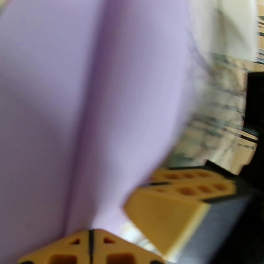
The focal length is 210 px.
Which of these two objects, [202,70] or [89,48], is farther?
[202,70]

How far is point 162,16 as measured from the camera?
0.302 feet

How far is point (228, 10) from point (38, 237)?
0.792 ft

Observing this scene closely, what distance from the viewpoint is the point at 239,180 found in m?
0.118

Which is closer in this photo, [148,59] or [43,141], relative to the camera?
[43,141]

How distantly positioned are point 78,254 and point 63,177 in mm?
30

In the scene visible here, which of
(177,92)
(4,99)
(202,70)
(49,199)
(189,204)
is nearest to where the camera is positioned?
(4,99)

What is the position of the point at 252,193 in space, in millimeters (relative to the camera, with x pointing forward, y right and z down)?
(100, 72, 34)

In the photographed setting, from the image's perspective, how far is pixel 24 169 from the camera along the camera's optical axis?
0.057m

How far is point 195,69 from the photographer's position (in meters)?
0.141

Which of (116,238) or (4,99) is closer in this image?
(4,99)

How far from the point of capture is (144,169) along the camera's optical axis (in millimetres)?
110

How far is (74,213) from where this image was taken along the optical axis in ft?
0.258

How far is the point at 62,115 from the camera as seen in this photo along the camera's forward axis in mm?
63

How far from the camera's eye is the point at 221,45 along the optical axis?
19.0cm

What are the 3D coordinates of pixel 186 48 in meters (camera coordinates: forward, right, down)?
(0.122, 0.037, -0.053)

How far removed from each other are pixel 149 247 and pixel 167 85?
6.67 inches

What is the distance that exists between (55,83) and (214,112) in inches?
7.69

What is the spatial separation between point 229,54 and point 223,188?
18.7cm

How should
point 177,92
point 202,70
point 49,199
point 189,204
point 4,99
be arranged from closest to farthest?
point 4,99
point 49,199
point 189,204
point 177,92
point 202,70

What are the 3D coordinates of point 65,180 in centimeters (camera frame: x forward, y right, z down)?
(7.1, -2.3, 1.8)

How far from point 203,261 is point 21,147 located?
113mm

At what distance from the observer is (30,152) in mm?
58
